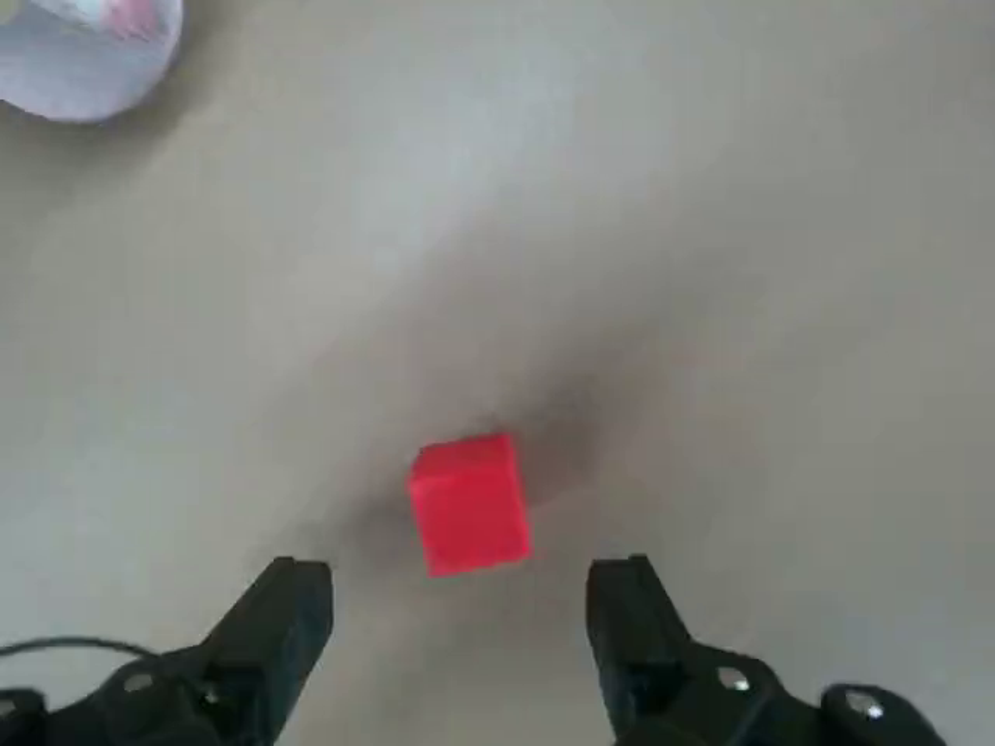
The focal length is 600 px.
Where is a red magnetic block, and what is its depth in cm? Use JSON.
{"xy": [468, 504], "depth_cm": 19.4}
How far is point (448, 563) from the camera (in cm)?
19.8
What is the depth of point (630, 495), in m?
0.23
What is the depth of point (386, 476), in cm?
23.1
